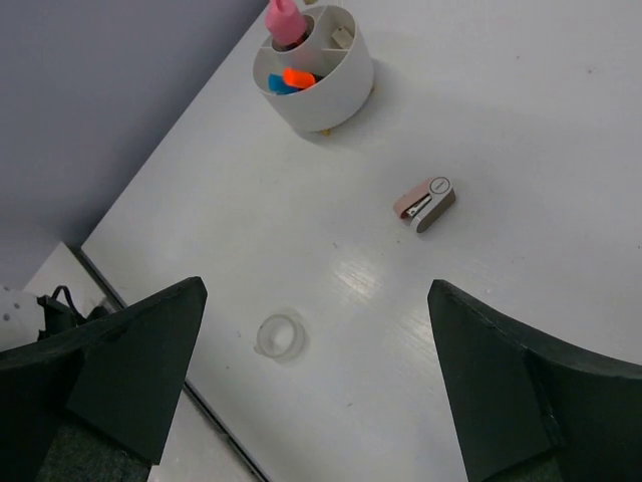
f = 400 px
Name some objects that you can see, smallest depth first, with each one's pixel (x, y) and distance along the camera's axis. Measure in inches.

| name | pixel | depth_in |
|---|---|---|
| pink and gray stapler | [424, 203] | 16.6 |
| pink bottle | [285, 21] | 17.2 |
| orange marker | [299, 79] | 17.8 |
| blue marker | [277, 84] | 18.2 |
| white desk organizer | [349, 74] | 18.6 |
| white eraser | [341, 35] | 20.5 |

